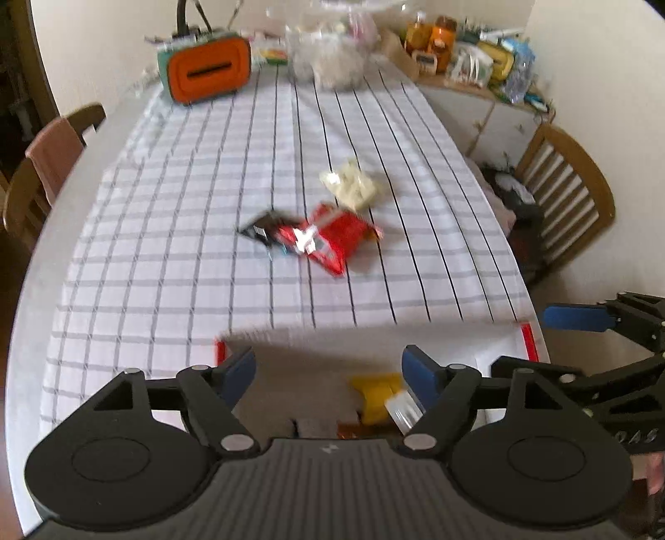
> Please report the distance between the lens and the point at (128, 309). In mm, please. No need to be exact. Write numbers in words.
three hundred twenty-three millimetres
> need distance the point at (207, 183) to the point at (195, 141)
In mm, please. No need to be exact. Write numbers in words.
one hundred thirty millimetres
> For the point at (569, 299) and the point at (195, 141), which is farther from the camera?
the point at (569, 299)
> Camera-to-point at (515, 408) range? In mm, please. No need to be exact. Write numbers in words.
sixty-four millimetres
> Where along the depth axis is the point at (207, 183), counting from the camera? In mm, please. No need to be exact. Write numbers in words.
four hundred forty millimetres
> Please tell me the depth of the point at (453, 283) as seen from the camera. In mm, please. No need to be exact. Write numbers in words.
three hundred ninety-six millimetres
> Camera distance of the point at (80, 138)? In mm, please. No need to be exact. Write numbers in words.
five hundred forty-five millimetres
